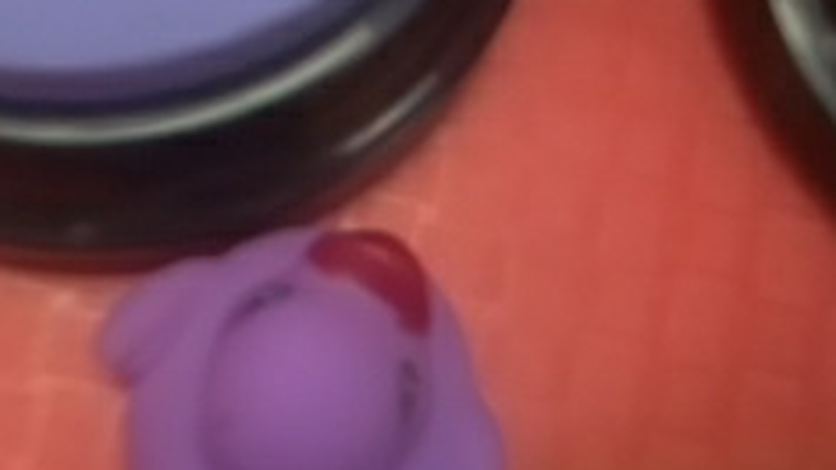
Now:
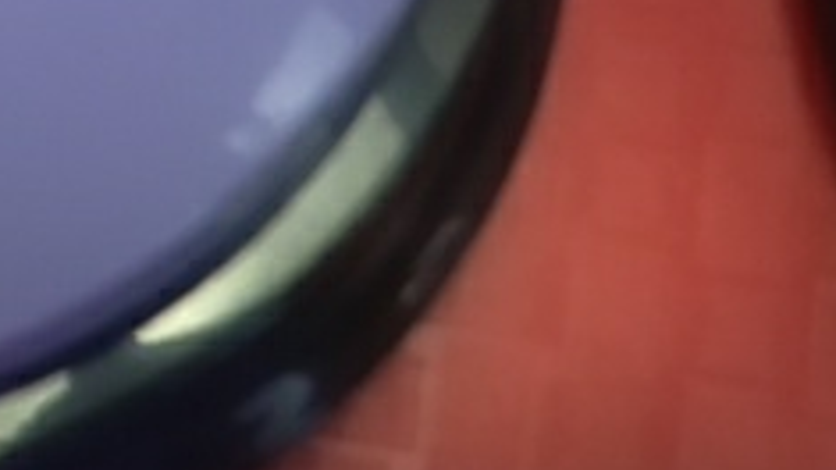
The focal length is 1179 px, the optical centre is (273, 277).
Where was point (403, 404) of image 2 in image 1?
[426, 180]
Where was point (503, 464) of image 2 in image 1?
[487, 224]
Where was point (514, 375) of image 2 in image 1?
[498, 169]
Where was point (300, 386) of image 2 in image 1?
[365, 132]
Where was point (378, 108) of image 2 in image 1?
out of view
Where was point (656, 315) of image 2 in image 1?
[594, 138]
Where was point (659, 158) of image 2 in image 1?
[603, 39]
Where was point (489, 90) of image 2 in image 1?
out of view
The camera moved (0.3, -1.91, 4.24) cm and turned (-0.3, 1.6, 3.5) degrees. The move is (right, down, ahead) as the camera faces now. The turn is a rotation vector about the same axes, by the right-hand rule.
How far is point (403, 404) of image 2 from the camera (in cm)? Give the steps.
Same point in image 1: (426, 180)
Lens distortion: small
Without the rotation = (426, 180) rotated by (0.3, -1.6, -3.5) degrees = (386, 166)
Shift in y = 166 - 404 = -238 px
Pixels from centre = 166 - 277 = -111 px
Depth = (focal length * move down - pixels from centre * move ahead) / shift = (1179 * (-1.91) - (-111) * 4.24) / (-238) = (-2251.89 - (-470.64)) / (-238) = -1781.25 / (-238) = 7.5 cm
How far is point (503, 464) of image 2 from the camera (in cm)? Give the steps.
Same point in image 1: (487, 224)
Lens distortion: small
Without the rotation = (487, 224) rotated by (0.3, -1.6, -3.5) degrees = (449, 206)
Shift in y = 206 - 464 = -258 px
Pixels from centre = 206 - 277 = -71 px
Depth = (focal length * move down - pixels from centre * move ahead) / shift = (1179 * (-1.91) - (-71) * 4.24) / (-258) = (-2251.89 - (-301.04)) / (-258) = -1950.85 / (-258) = 7.6 cm
